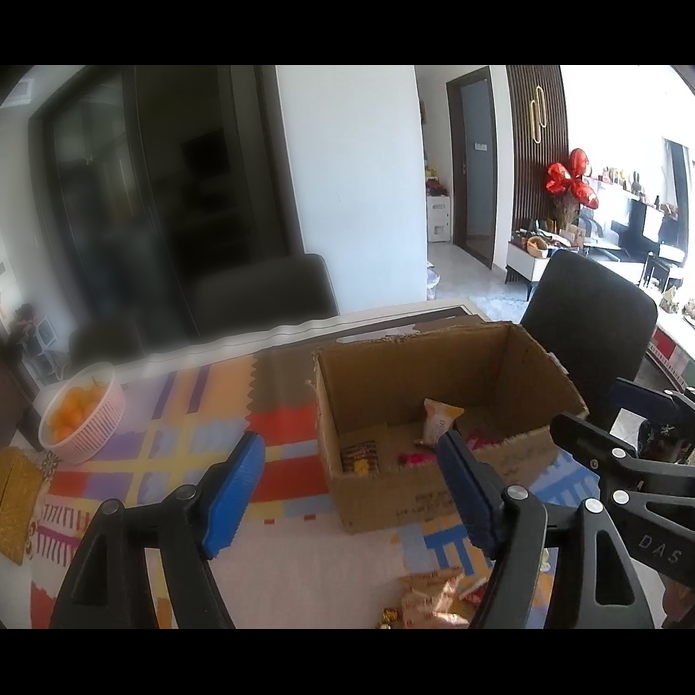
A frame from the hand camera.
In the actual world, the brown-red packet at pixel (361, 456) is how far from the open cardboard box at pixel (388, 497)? Approximately 13.6cm.
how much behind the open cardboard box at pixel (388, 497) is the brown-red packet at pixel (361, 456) Approximately 13.4cm.
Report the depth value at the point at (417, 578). Approximately 20.4cm.
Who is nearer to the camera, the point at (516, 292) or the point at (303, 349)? The point at (303, 349).
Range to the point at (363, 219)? Approximately 124.1cm.
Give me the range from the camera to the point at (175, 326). Approximately 155.9cm.
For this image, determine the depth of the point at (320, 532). Approximately 27.5cm.
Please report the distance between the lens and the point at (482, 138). Approximately 242.2cm.
